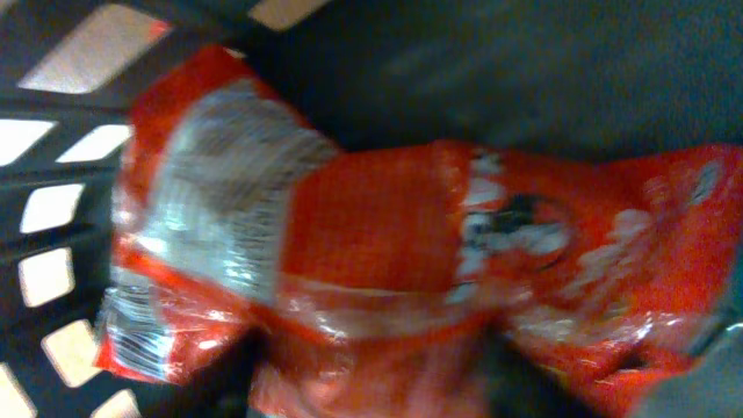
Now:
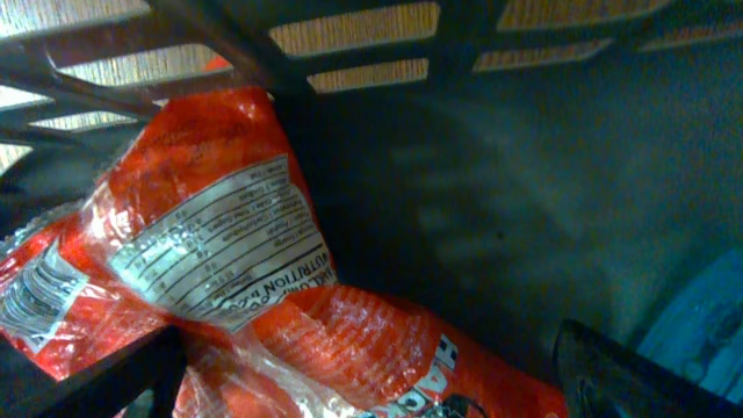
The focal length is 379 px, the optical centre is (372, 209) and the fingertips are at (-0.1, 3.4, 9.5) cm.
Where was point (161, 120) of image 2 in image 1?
[139, 111]
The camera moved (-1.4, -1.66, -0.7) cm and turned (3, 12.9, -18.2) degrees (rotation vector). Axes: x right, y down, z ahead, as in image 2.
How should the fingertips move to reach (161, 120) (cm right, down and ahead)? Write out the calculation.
Match in image 1: (139, 111)
Lens distortion: small
Corrected for the turn = (139, 111) rotated by (-3, -12.9, 18.2) degrees = (58, 24)
Disparity in x = 58 − 161 = -103 px
Pixels from centre = 58 − 372 = -314 px
Depth = (focal length × move right − pixels from centre × move ahead) ÷ disparity = (379 × (-1.4) − (-314) × (-0.7)) ÷ (-103) = (-530.6 − 219.8) ÷ (-103) = -750.4 ÷ (-103) = 7.3 cm
Right of the camera = (x − centre x) × depth ÷ focal length = (161 − 372) × 7.3 ÷ 379 = -4.1 cm
Down from the camera = (y − centre y) × depth ÷ focal length = (120 − 209) × 7.3 ÷ 379 = -1.7 cm
Offset = (right, down, depth) − fingertips = (-4.1, -1.7, 7.3) − (-0.1, 3.4, 9.5) = (-4.0, -5.1, -2.2) cm
Between the fingers? no
